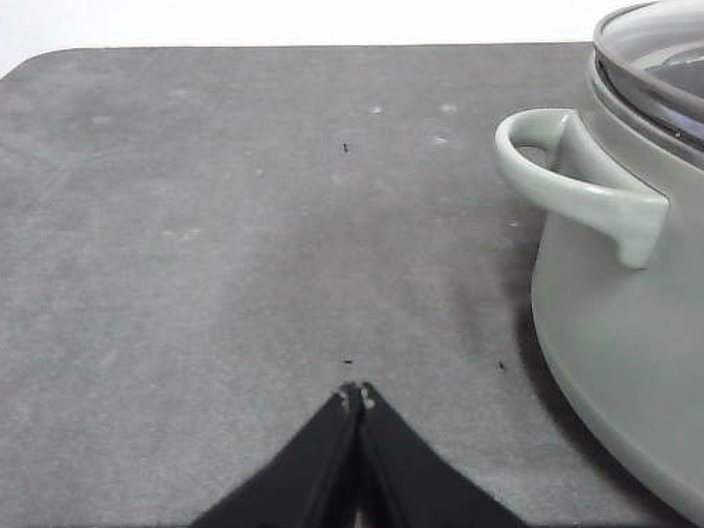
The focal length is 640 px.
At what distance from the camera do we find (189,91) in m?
0.618

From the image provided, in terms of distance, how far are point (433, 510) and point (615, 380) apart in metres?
0.159

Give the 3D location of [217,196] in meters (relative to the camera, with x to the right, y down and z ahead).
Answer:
(-0.092, -0.046, 0.439)

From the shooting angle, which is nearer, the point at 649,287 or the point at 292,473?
the point at 292,473

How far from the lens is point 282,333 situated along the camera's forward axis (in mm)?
319

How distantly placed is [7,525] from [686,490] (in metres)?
0.235

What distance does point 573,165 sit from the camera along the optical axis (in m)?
0.226

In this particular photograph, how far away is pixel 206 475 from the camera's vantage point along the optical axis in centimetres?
25.1

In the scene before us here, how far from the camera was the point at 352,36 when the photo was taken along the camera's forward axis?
0.742m

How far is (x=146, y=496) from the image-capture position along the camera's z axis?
243mm

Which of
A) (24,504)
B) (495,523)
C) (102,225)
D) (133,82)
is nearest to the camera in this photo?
(495,523)

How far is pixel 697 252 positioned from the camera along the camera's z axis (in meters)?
0.179

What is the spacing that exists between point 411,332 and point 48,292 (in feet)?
0.646

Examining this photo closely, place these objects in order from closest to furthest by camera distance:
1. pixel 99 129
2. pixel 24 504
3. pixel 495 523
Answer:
pixel 495 523, pixel 24 504, pixel 99 129

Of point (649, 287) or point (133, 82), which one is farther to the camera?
point (133, 82)

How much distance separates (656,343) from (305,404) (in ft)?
0.478

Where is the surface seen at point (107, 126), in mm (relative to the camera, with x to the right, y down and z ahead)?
(-206, -116, 547)

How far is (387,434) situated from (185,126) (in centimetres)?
48.6

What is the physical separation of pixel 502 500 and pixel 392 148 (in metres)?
0.318

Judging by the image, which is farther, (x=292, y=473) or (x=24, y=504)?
(x=24, y=504)

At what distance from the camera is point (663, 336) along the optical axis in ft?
0.641

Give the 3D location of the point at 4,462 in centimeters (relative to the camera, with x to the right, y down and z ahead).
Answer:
(-13.9, 7.9, 25.7)

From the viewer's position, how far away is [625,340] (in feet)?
0.689
